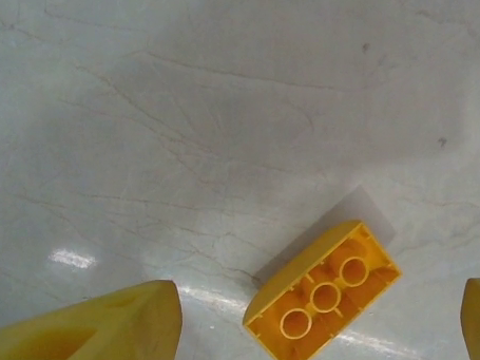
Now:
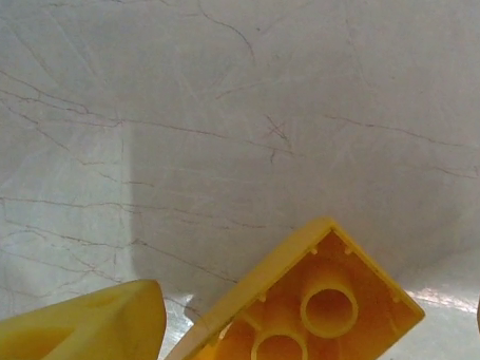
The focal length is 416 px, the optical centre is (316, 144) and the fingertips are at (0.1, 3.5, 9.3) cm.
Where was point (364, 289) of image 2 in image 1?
[372, 259]
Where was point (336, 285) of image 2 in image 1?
[358, 256]
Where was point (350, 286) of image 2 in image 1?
[365, 257]
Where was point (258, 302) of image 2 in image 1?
[319, 265]
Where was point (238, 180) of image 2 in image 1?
[295, 198]
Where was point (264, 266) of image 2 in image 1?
[311, 249]
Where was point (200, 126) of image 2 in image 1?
[278, 165]
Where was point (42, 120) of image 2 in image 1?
[181, 154]
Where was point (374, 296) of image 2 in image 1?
[377, 263]
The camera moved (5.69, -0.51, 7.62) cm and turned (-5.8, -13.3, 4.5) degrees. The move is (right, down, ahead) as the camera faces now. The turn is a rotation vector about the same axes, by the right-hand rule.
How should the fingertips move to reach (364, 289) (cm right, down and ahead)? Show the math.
Match in image 1: (372, 259)
Lens distortion: small
With the camera's turn undone = (372, 259) rotated by (5.8, 13.3, -4.5) degrees = (481, 212)
Disparity in x = 481 - 364 = 117 px
Pixels from centre = 481 - 316 = 165 px
Depth = (focal length * move right - pixels from centre * move ahead) / disparity = (416 * 5.69 - 165 * 7.62) / 117 = (2367.04 - 1257.3) / 117 = 1109.74 / 117 = 9.5 cm
Right of the camera = (x - centre x) * depth / focal length = (364 - 316) * 9.5 / 416 = 1.1 cm
Down from the camera = (y - centre y) * depth / focal length = (289 - 144) * 9.5 / 416 = 3.3 cm
From the fingertips = (right, down, depth) - fingertips = (1.1, 3.3, 9.5) - (0.1, 3.5, 9.3) = (1.0, -0.2, 0.2) cm
Between the fingers? yes
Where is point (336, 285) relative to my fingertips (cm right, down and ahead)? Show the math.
Match in image 1: (358, 256)
Lens distortion: small
With the camera's turn undone = (358, 256) rotated by (5.8, 13.3, -4.5) degrees = (465, 209)
Disparity in x = 465 - 336 = 129 px
Pixels from centre = 465 - 316 = 149 px
Depth = (focal length * move right - pixels from centre * move ahead) / disparity = (416 * 5.69 - 149 * 7.62) / 129 = (2367.04 - 1135.38) / 129 = 1231.66 / 129 = 9.5 cm
Right of the camera = (x - centre x) * depth / focal length = (336 - 316) * 9.5 / 416 = 0.5 cm
Down from the camera = (y - centre y) * depth / focal length = (285 - 144) * 9.5 / 416 = 3.2 cm
From the fingertips = (right, down, depth) - fingertips = (0.5, 3.2, 9.5) - (0.1, 3.5, 9.3) = (0.4, -0.3, 0.2) cm
Between the fingers? yes
